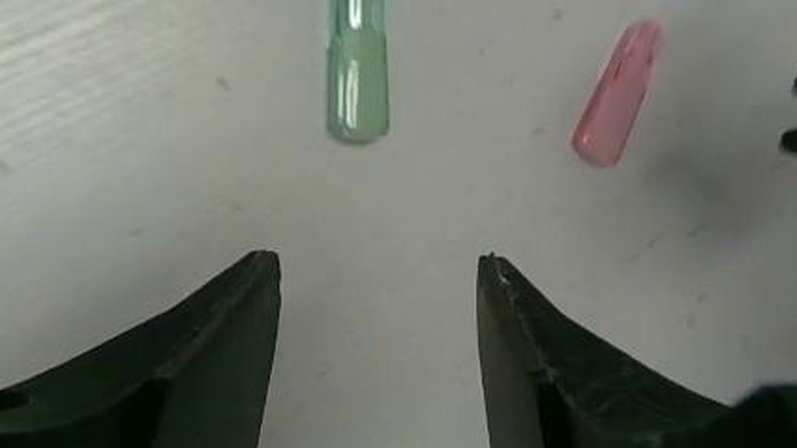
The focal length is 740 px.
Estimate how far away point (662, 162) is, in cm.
42.8
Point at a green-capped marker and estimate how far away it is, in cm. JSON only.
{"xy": [355, 115], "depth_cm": 34.0}
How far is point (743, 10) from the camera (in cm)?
45.9
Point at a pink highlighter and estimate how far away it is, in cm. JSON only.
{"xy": [606, 124], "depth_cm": 39.8}
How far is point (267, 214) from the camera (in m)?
0.325
